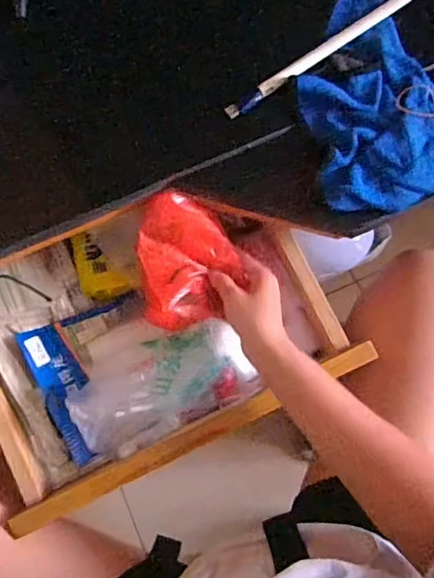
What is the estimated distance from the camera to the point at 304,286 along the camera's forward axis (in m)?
0.582

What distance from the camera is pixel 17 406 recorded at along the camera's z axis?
0.563m

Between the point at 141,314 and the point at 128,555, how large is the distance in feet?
0.913

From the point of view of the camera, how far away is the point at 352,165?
0.510m

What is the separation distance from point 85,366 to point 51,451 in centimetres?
9.9

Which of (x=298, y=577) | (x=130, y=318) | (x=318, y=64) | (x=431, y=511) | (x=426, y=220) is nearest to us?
(x=298, y=577)

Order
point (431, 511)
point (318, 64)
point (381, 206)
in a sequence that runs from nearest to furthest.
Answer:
1. point (431, 511)
2. point (381, 206)
3. point (318, 64)

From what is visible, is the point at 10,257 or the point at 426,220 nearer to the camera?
the point at 10,257

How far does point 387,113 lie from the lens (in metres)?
0.515

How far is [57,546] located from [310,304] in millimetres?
392

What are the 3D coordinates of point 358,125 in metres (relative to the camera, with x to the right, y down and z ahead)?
(0.141, -0.163, 0.518)

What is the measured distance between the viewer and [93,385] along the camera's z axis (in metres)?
0.583

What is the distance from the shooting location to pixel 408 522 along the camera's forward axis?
441 millimetres

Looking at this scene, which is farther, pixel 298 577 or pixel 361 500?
pixel 361 500

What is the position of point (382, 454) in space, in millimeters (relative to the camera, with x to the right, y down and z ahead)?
(147, 147, 457)

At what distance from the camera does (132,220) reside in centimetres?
59.5

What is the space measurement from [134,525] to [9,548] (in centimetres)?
41.8

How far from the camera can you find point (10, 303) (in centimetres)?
57.1

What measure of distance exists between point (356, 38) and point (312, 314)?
0.302m

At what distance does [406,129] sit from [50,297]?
42.0cm

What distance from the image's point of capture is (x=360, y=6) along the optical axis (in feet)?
1.892

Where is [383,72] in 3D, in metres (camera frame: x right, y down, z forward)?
(0.173, -0.226, 0.542)
